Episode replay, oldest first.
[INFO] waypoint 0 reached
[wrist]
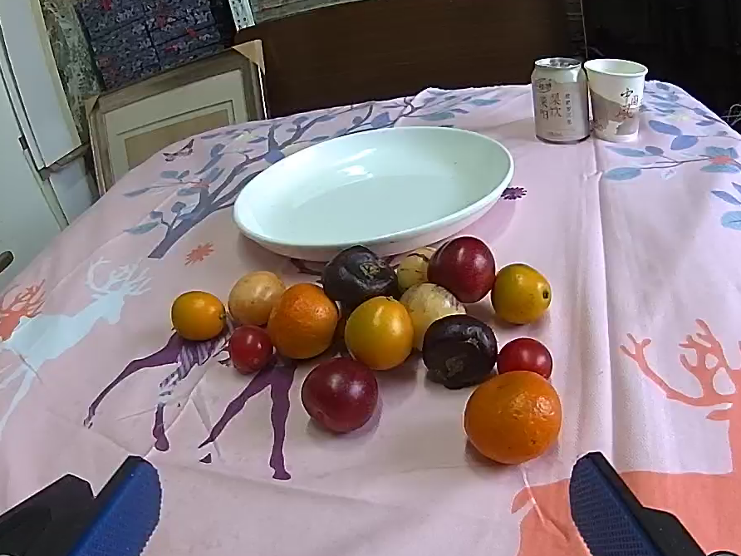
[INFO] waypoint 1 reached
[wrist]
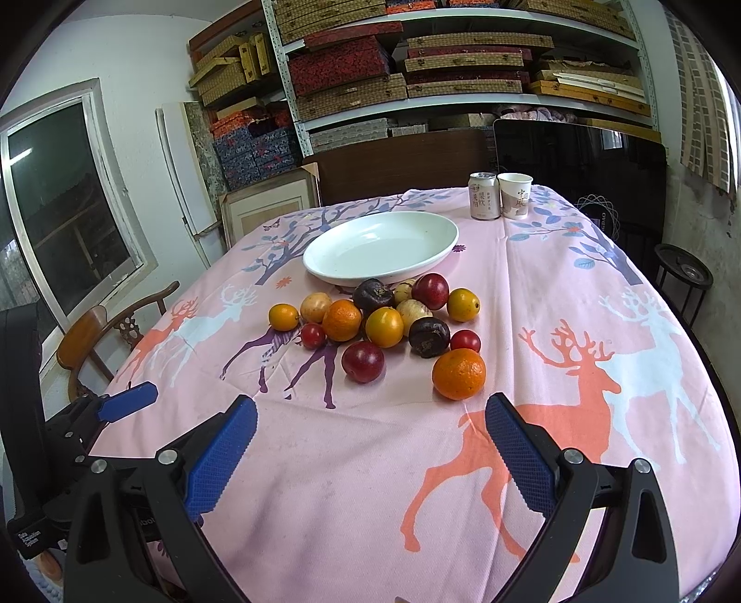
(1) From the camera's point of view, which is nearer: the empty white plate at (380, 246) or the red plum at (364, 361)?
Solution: red plum
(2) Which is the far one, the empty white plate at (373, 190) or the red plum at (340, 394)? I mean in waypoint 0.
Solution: empty white plate
